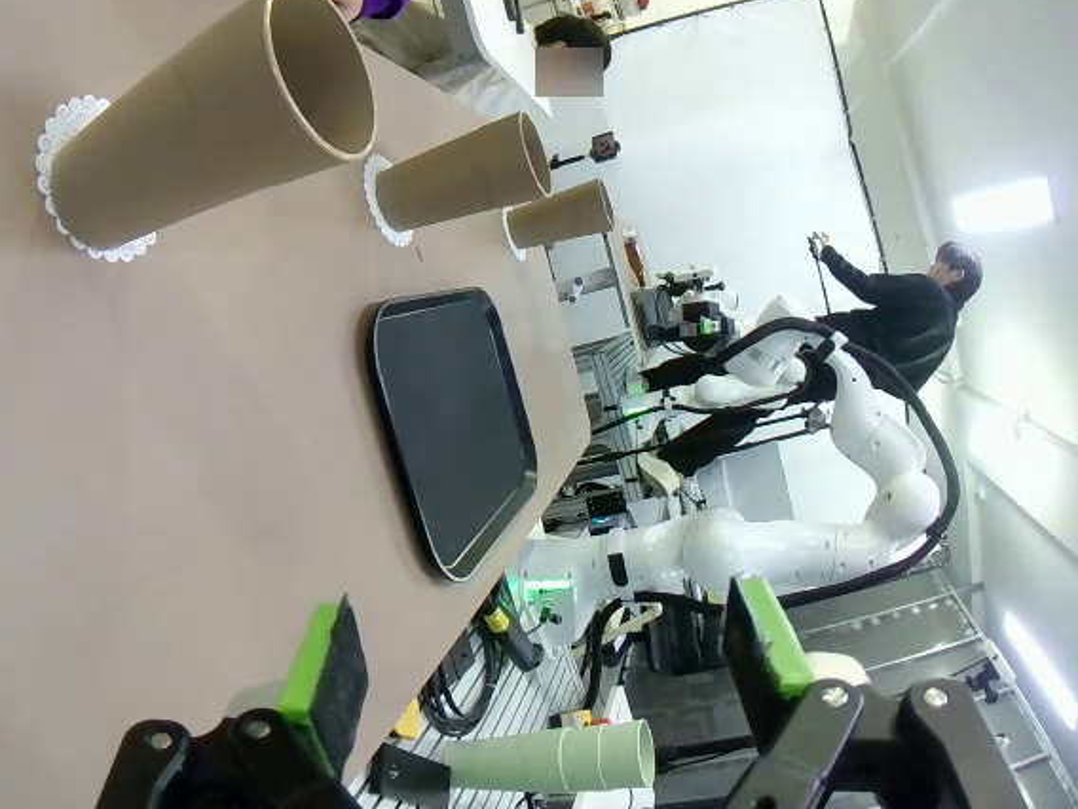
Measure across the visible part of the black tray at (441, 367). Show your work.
Real size: about 26.2 cm
Edges: (421, 296), (491, 547)
Size in the image = sqrt((491 - 421)^2 + (547 - 296)^2) = 261 px
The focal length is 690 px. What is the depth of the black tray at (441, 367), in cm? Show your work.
Depth = focal length * real size / size in the image = 690 * 26.2 / 261 = 69.3 cm
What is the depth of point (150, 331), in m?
0.327
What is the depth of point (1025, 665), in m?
2.731
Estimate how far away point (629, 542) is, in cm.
109.5
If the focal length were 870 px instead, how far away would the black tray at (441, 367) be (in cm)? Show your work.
Depth = focal length * real size / size in the image = 870 * 26.2 / 261 = 87.3 cm
